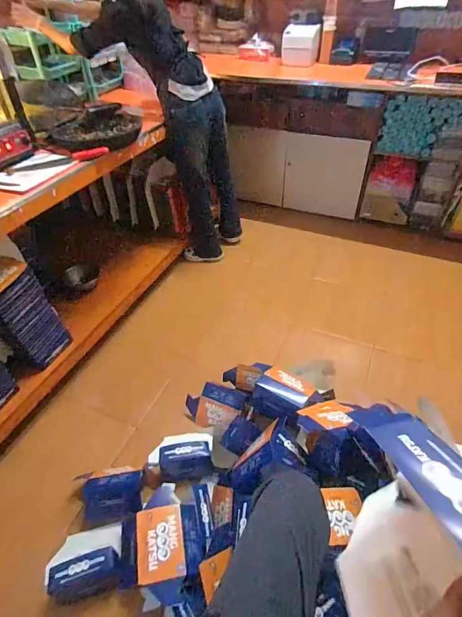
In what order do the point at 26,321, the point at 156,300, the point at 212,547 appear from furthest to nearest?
the point at 156,300
the point at 26,321
the point at 212,547

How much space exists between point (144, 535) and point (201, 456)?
1.043ft

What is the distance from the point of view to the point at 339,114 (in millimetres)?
2153

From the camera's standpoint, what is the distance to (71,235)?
1.579 metres

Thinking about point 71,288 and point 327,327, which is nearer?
point 71,288

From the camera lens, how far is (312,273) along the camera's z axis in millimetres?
2112

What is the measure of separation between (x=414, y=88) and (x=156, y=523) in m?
2.025

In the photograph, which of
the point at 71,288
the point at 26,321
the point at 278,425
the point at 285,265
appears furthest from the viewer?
the point at 285,265

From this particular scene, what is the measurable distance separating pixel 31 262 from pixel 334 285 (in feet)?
4.989

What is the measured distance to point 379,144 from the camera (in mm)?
2154

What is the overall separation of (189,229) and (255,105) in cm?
90.9

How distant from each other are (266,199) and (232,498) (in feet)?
6.646

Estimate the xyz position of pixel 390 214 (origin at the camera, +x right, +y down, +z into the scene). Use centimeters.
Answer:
(106.4, -62.4, 237.7)

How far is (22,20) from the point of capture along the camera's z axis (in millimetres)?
1603

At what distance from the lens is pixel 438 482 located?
1.006 feet

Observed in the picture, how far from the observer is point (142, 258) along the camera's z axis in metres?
1.910

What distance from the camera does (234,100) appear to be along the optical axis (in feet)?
7.296

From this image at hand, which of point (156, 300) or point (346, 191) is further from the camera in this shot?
point (346, 191)

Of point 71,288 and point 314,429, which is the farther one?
point 71,288

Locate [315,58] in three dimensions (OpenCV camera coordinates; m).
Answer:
(0.468, -1.378, 1.966)

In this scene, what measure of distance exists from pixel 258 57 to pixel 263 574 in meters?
2.444

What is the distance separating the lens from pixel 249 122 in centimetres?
228.4

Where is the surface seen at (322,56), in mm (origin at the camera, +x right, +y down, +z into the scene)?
(505, -1395, 1976)
